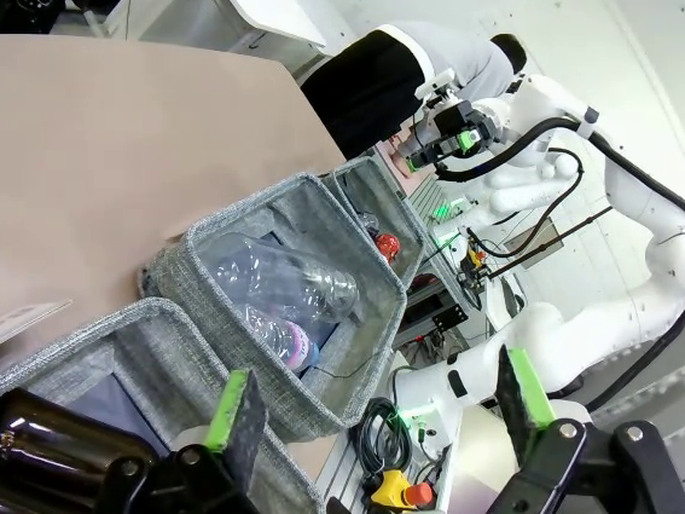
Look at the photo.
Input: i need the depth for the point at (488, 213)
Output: 185.6 centimeters
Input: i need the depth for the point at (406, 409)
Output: 86.4 centimeters
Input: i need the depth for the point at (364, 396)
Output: 40.0 centimeters
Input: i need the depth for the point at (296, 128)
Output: 85.6 centimeters
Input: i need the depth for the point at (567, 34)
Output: 244.9 centimeters
